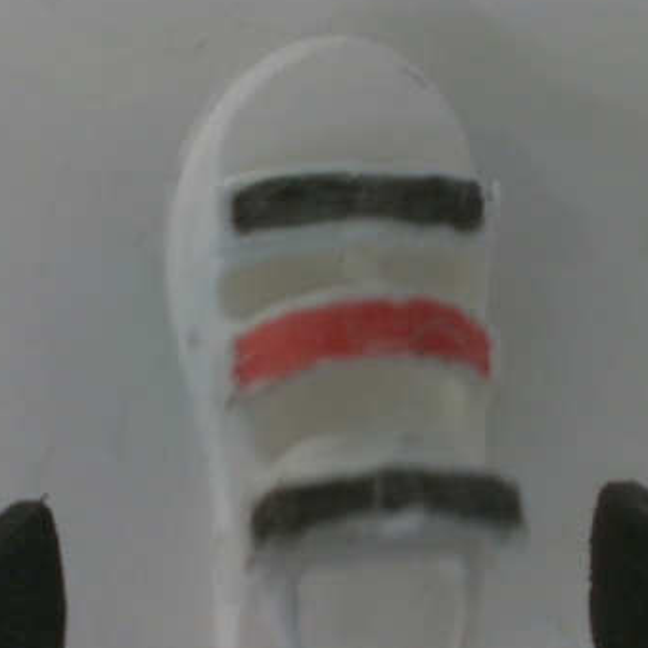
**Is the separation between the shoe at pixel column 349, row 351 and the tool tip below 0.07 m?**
Yes

